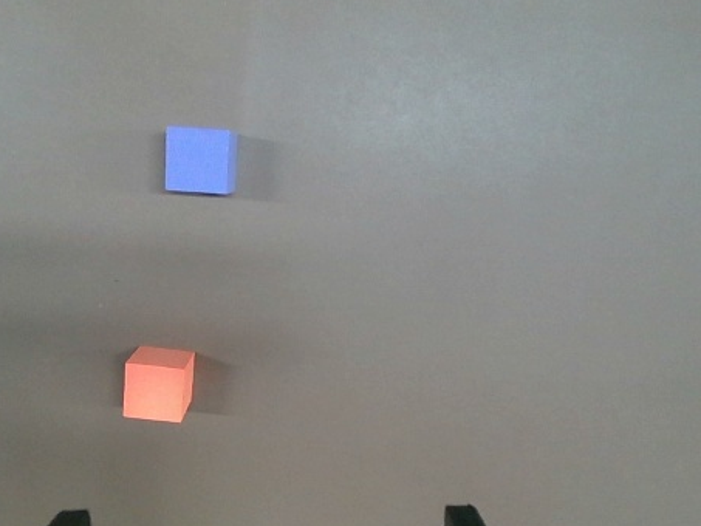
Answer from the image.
Query: For someone behind the camera facing the same way, is the sky-blue block located at (200, 153) on their right-hand side?
Result: no
Query: Where should a text box go to avoid covering the orange block located at (158, 373), left or right?
Result: right
